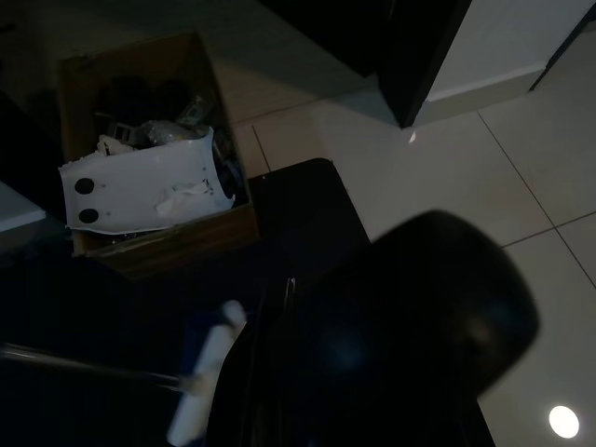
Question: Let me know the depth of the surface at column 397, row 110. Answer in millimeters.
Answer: Approximately 911 mm.

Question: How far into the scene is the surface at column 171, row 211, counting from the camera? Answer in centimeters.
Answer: 66.6 cm or so.

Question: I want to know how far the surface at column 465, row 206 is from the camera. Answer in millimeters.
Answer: Maybe 848 mm.

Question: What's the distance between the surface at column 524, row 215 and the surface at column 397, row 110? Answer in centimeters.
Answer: Roughly 37.7 cm in a straight line.

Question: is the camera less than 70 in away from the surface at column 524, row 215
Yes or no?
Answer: Yes

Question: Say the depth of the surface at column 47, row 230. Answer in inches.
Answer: Estimated at 29.6 in.

